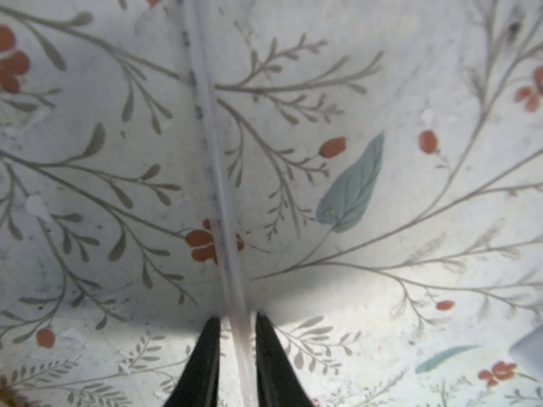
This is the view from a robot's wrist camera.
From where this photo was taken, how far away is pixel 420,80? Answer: 73 millimetres
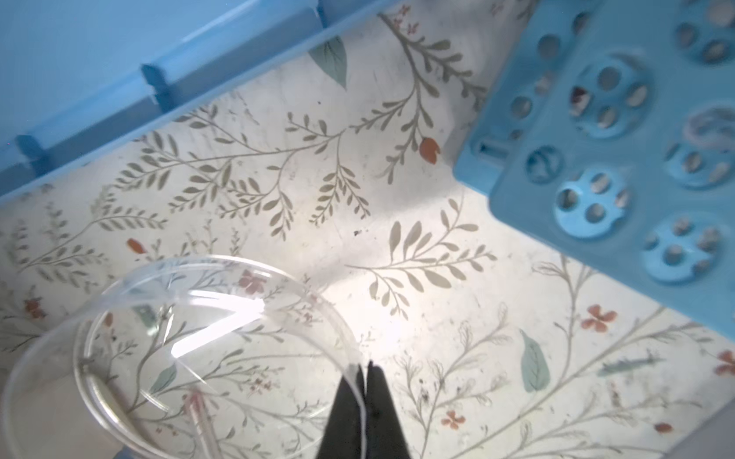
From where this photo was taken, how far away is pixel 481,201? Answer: 129 millimetres
